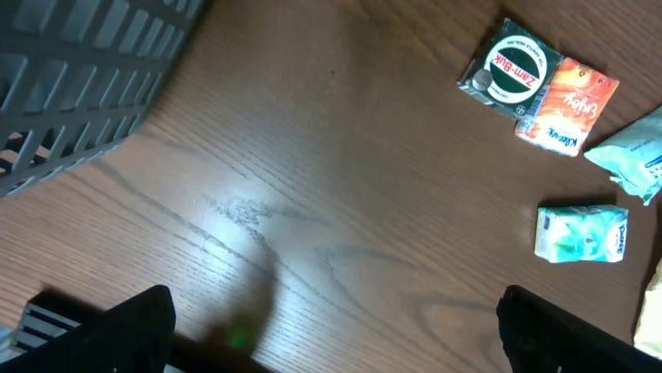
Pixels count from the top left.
Operator: 2.4 cm: is the snack bag at (x=554, y=127) wider than that? Write 1 for yes and 0 for no.
Robot: 1
Operator: What's the camera depth reading for the snack bag at (x=554, y=127) (centimetres)?
Robot: 29.4 cm
